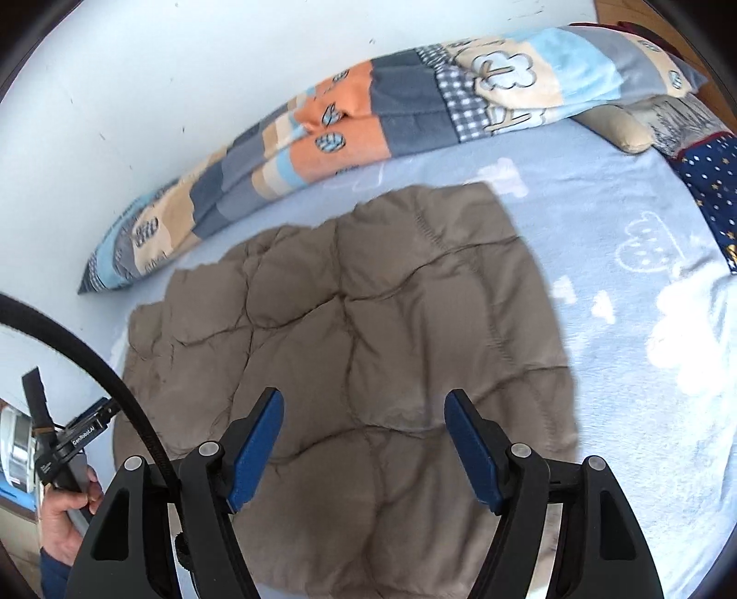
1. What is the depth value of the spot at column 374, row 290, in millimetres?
191 mm
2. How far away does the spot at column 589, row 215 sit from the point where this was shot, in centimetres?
24.0 cm
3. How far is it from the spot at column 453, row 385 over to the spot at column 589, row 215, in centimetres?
29.1 cm
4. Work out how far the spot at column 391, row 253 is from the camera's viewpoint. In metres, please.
0.192 m
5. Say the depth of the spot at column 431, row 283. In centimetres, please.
17.3 cm
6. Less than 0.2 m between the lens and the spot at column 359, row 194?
No
